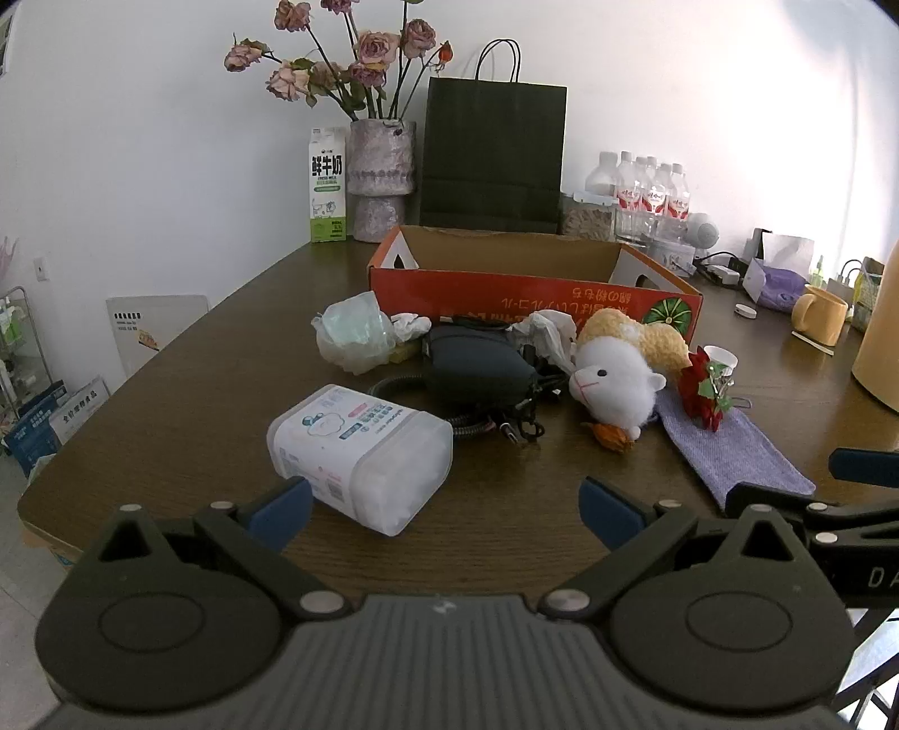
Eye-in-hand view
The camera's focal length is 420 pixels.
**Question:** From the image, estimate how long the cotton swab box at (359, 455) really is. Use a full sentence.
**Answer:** From one end to the other, the cotton swab box at (359, 455) is roughly 9.4 centimeters.

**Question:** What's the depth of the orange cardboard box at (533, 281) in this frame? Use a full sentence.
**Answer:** Judging by eye, the orange cardboard box at (533, 281) is 35.6 centimeters from the camera.

